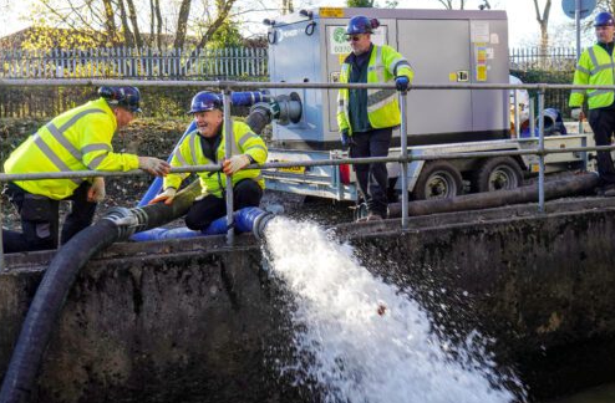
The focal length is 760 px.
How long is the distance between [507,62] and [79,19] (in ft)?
39.3

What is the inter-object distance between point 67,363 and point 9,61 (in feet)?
50.2

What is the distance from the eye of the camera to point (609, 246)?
5.88 meters

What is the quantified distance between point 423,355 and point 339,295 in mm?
721

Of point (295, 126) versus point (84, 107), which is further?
point (295, 126)

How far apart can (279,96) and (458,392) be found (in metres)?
5.57

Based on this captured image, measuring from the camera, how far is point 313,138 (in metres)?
9.43

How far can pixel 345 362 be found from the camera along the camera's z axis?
4661 mm

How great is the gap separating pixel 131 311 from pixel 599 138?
533 cm

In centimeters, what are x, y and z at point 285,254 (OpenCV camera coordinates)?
(-13, 32, 463)

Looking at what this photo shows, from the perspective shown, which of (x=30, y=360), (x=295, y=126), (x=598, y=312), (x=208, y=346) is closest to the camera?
(x=30, y=360)

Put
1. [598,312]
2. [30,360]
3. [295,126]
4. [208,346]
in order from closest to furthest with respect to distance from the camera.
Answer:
[30,360], [208,346], [598,312], [295,126]

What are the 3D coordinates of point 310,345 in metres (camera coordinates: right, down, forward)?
(0.02, 0.88, 4.63)

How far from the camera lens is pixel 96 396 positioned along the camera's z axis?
4089mm

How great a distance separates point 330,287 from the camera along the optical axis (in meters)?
4.66

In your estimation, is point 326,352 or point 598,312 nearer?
point 326,352

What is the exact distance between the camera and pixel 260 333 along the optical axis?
14.9ft

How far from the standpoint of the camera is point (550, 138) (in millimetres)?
9419

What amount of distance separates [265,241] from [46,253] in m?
1.25

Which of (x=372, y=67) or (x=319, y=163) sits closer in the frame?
(x=319, y=163)

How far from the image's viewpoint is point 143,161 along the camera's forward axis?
4408 millimetres

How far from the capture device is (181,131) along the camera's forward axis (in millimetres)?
13984

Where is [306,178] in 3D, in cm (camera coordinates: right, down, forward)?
(-1, -27, 893)
